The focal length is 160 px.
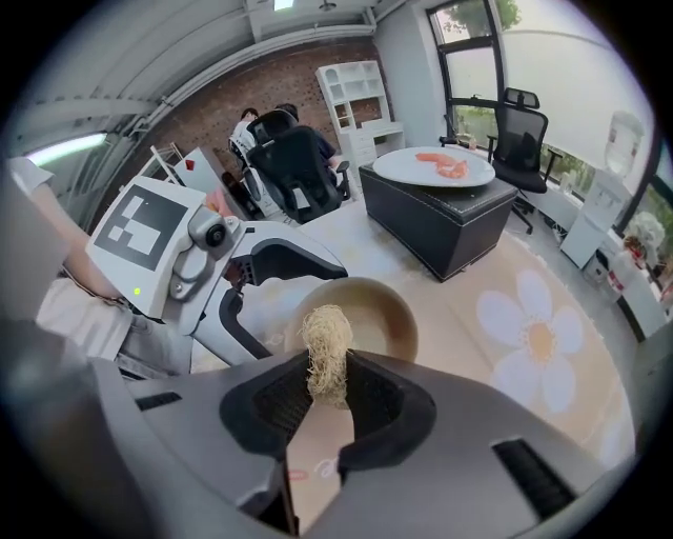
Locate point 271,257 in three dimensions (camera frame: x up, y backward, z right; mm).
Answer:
(16, -162, -65)

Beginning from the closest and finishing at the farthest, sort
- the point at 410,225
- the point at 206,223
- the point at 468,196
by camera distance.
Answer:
the point at 206,223
the point at 468,196
the point at 410,225

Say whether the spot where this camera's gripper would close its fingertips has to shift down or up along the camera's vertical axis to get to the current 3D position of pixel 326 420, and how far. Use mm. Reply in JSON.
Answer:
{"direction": "down", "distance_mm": 101}

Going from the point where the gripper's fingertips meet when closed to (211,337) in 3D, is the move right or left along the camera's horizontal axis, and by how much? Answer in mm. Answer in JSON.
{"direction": "left", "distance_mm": 85}

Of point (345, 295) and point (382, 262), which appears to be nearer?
point (345, 295)

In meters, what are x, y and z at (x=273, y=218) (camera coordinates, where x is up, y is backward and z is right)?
(0.885, -2.431, -0.967)

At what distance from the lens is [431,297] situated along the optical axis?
182mm

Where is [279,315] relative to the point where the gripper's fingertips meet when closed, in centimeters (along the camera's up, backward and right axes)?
(-1.3, -12.9, -7.7)

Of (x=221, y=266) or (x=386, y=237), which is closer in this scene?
(x=221, y=266)

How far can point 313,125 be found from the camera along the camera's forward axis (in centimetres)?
216.1

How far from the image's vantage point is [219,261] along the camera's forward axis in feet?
0.387

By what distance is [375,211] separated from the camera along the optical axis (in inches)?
10.78

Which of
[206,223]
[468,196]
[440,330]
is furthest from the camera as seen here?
[440,330]

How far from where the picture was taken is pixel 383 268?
23.2 centimetres

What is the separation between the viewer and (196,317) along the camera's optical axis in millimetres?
96

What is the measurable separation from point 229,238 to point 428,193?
0.652ft

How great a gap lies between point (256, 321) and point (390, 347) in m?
0.209

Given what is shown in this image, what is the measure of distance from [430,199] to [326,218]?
0.251 m

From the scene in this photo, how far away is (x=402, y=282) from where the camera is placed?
0.209 m

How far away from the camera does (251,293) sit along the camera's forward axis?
281mm

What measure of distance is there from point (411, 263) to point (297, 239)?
168mm

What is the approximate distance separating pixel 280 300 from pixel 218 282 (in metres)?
0.144

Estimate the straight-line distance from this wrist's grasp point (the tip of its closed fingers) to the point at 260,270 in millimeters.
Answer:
110

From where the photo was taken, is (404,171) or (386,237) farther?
(386,237)

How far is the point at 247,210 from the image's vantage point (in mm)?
2507

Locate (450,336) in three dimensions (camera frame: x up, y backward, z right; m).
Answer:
(-0.071, -0.146, 0.131)

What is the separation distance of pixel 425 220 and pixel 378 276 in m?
0.101
